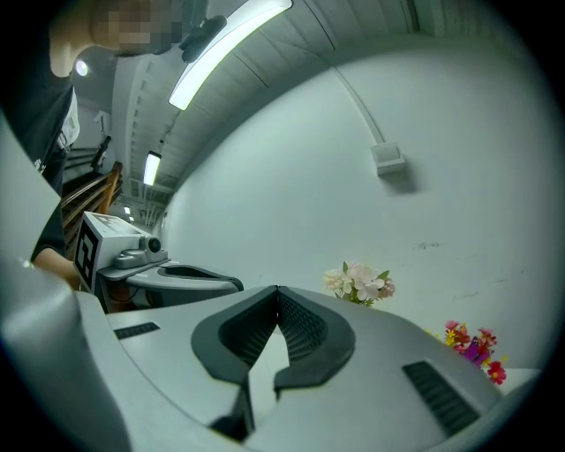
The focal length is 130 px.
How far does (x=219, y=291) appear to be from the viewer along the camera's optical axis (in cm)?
9.6

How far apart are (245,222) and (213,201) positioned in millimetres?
535

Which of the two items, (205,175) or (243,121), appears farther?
(205,175)

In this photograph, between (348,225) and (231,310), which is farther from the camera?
(348,225)

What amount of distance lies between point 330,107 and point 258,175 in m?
0.531

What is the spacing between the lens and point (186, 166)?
7.754 feet

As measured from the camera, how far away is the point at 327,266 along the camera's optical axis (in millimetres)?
409

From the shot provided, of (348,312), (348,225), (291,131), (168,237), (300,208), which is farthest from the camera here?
(168,237)

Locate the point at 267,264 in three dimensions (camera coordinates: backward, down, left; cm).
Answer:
(-55.5, 17.3, 6.4)

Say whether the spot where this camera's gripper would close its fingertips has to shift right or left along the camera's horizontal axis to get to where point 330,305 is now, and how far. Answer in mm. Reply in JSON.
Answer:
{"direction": "right", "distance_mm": 35}

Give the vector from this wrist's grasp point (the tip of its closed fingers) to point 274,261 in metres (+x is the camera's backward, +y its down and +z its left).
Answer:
(-0.431, 0.103, 0.029)

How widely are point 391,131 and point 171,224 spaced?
3089mm

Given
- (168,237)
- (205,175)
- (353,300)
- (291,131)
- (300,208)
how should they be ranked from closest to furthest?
1. (353,300)
2. (300,208)
3. (291,131)
4. (205,175)
5. (168,237)

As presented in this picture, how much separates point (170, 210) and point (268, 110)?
297.7cm

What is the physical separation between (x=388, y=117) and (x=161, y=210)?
5452 mm

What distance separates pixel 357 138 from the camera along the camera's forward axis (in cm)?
42.2

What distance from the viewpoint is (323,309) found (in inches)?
2.57

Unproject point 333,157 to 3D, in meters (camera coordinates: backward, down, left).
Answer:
(-0.471, -0.259, -0.196)

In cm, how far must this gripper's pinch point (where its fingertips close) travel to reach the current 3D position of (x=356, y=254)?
34.4

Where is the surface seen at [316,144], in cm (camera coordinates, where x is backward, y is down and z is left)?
(-53.0, -35.3, -14.9)

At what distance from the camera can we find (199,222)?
1.125 meters

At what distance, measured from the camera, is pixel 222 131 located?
4.777ft

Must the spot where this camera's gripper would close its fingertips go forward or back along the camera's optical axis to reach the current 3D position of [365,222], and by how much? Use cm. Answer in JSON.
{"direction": "forward", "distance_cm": 25.9}

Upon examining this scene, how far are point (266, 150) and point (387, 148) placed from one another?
2.065ft

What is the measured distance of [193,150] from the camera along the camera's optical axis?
197.1 cm

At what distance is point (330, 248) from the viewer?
41.5cm
